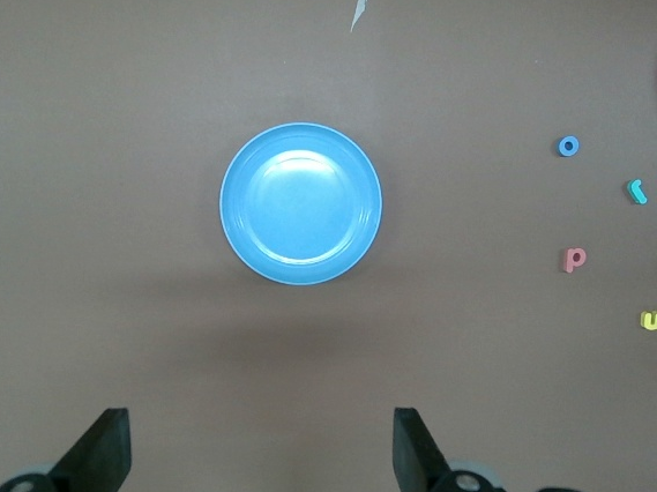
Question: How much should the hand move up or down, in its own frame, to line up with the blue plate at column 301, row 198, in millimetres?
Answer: The TCP, moving up or down in the gripper frame to center on the blue plate at column 301, row 198, needs to go 90 mm up.

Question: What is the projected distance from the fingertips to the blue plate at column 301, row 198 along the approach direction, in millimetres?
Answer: Moving straight along its axis, the tool tip reaches the level of the blue plate after 408 mm.

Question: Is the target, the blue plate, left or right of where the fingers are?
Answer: To line up with the blue plate, the gripper must shift right.

